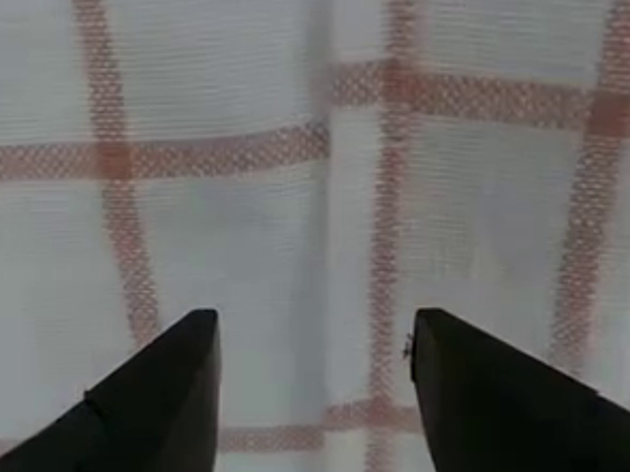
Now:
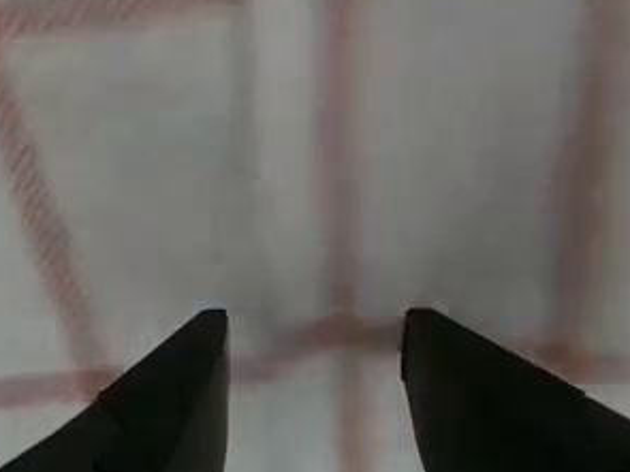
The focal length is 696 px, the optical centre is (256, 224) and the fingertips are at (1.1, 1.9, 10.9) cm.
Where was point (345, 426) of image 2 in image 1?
out of view
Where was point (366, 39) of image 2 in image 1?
[413, 194]
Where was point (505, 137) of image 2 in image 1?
[514, 273]
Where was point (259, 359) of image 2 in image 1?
[311, 428]
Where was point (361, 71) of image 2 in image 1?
[408, 216]
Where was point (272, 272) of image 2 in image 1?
[326, 360]
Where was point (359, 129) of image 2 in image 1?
[404, 257]
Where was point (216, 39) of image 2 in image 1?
[297, 186]
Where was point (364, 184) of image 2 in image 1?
[404, 297]
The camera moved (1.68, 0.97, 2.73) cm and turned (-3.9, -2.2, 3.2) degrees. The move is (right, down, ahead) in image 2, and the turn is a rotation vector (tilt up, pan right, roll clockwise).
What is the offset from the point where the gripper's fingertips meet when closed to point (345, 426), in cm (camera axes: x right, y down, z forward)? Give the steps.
In image 1: out of view, so can't triangulate
Depth by eye ≈ 12.1 cm
Right of the camera = (x − centre x) × depth / focal length = (345 − 256) × 12.1 / 696 = 1.5 cm
Down from the camera = (y − centre y) × depth / focal length = (426 − 224) × 12.1 / 696 = 3.5 cm
Offset = (right, down, depth) − fingertips = (1.5, 3.5, 12.1) − (1.1, 1.9, 10.9) = (0.4, 1.6, 1.2) cm
Between the fingers? no
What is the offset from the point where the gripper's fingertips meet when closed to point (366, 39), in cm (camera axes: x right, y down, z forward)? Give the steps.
In image 1: (413, 194)
Lens distortion: small
With the camera's turn undone = (413, 194) rotated by (3.9, 2.2, -3.2) degrees = (439, 136)
Parallax in y = 136 − 39 = 97 px
Pixels from centre = 136 − 224 = -88 px
Depth = (focal length × move down − pixels from centre × move ahead) / parallax = (696 × 0.97 − (-88) × 2.73) / 97 = (675.12 − (-240.24)) / 97 = 915.36 / 97 = 9.4 cm
Right of the camera = (x − centre x) × depth / focal length = (366 − 256) × 9.4 / 696 = 1.5 cm
Down from the camera = (y − centre y) × depth / focal length = (39 − 224) × 9.4 / 696 = -2.5 cm
Offset = (right, down, depth) − fingertips = (1.5, -2.5, 9.4) − (1.1, 1.9, 10.9) = (0.4, -4.4, -1.5) cm
Between the fingers? no
